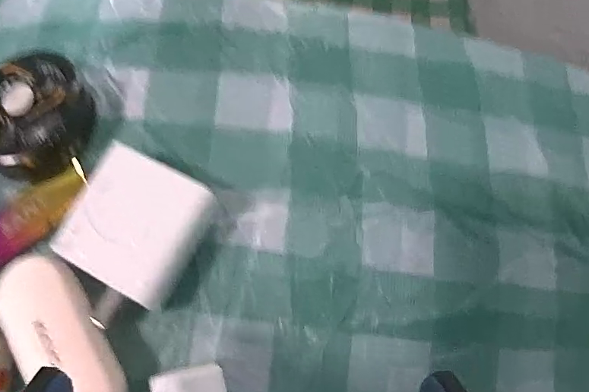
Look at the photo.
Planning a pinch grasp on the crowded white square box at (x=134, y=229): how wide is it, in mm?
About 49 mm.
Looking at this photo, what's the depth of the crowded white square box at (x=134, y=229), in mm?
About 170 mm.
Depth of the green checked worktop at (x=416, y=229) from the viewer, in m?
About 0.197 m.
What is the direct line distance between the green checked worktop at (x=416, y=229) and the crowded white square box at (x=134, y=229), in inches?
About 4.7 in.
